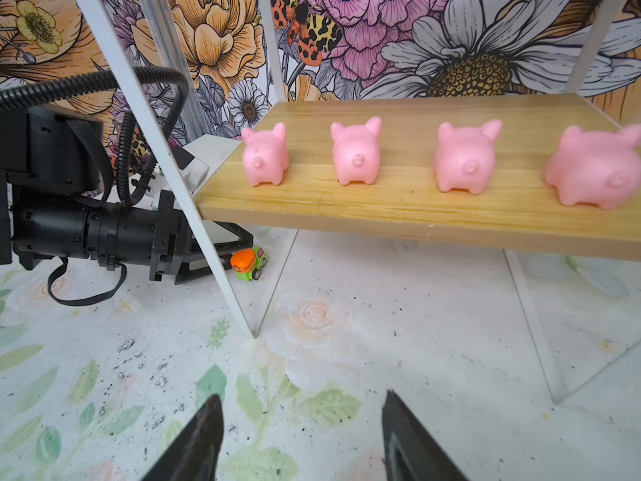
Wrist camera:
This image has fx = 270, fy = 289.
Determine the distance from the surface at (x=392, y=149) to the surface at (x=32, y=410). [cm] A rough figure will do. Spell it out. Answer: forty-one centimetres
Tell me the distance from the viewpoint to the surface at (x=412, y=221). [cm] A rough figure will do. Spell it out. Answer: fifteen centimetres
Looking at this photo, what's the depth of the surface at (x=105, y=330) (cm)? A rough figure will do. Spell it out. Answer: thirty centimetres
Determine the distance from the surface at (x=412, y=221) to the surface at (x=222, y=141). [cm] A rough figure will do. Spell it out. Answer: sixty-four centimetres
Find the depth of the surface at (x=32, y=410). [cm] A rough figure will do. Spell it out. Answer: twenty-four centimetres
